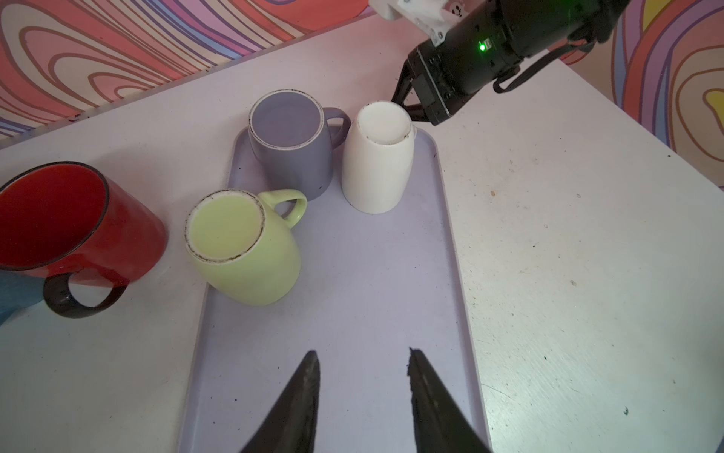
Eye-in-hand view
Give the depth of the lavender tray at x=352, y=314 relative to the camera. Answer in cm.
26.9 cm
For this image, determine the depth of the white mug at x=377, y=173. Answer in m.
0.263 m
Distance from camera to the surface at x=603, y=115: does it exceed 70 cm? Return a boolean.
false
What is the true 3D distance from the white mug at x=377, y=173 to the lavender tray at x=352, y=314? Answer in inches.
5.6 in
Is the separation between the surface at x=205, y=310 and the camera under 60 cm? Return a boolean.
true
